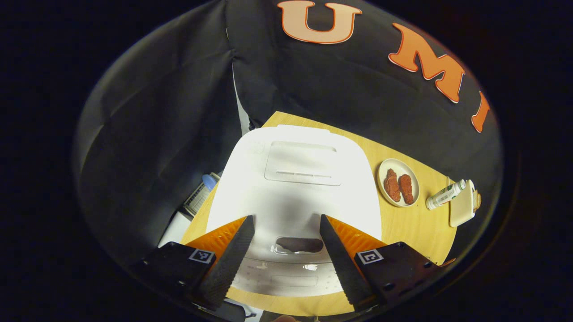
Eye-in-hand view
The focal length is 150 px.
Distance of the small plate at [398, 182] from the lens (centimeters)?
Answer:
~37.1cm
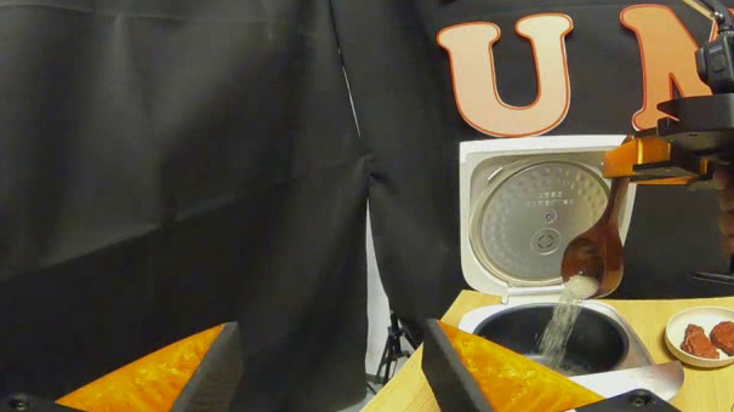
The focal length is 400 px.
Distance of point [631, 250] from the lens (centimeters)?
Answer:
~72.6cm
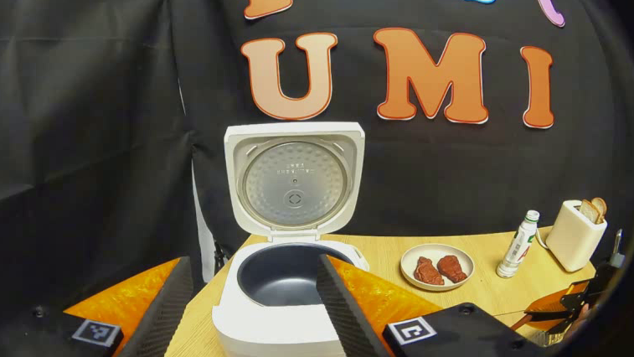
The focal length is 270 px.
Distance of the plate at [436, 268] from the lens (centimeters)?
Answer:
~58.6cm
